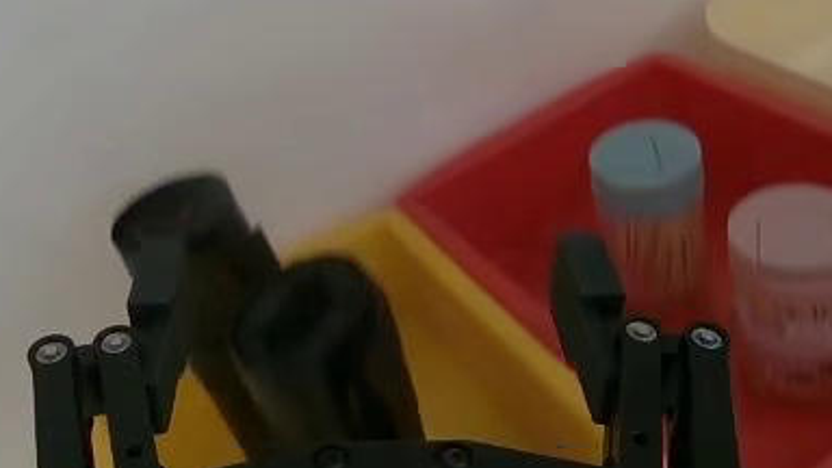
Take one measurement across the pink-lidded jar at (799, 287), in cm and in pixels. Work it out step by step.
Real span ≈ 8.8 cm
Opposite edges: (799, 185), (799, 397)
Apparent span = 397 - 185 = 212 px
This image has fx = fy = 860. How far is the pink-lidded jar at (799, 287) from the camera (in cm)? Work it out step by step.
Distance from the camera = focal length · real span / apparent span = 860 · 8.8 / 212 = 35.7 cm
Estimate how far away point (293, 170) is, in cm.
40.8
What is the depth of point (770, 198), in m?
0.345
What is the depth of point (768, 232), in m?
0.331
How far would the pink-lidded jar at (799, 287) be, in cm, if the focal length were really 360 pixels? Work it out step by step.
Distance from the camera = focal length · real span / apparent span = 360 · 8.8 / 212 = 14.9 cm
